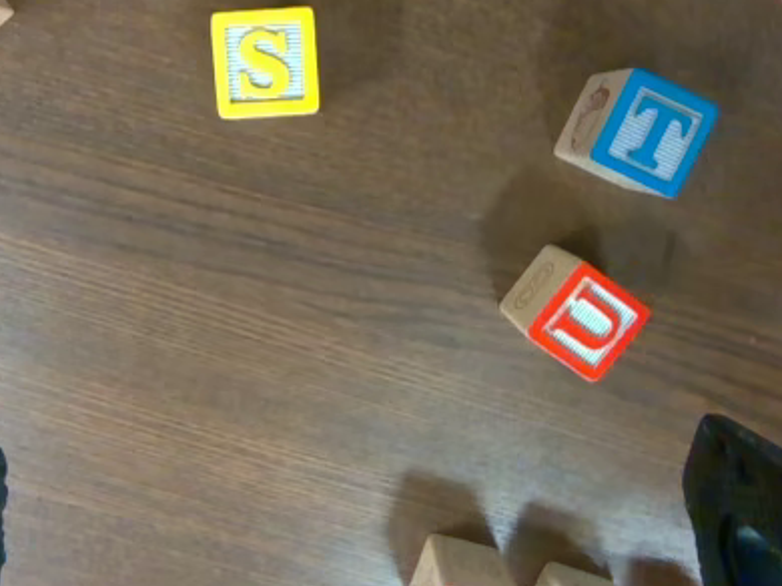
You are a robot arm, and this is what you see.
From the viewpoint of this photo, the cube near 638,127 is 19.6 centimeters away.
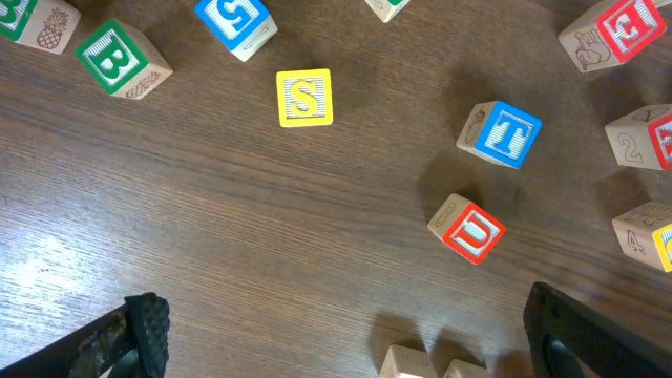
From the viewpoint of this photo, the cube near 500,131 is 19.5 centimeters away.
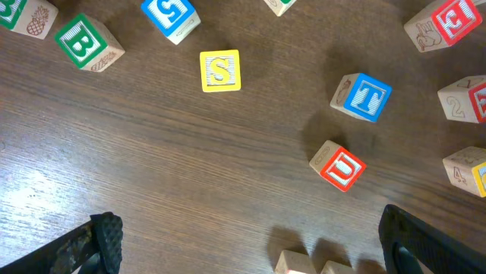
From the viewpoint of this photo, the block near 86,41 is 18.5 centimeters away.
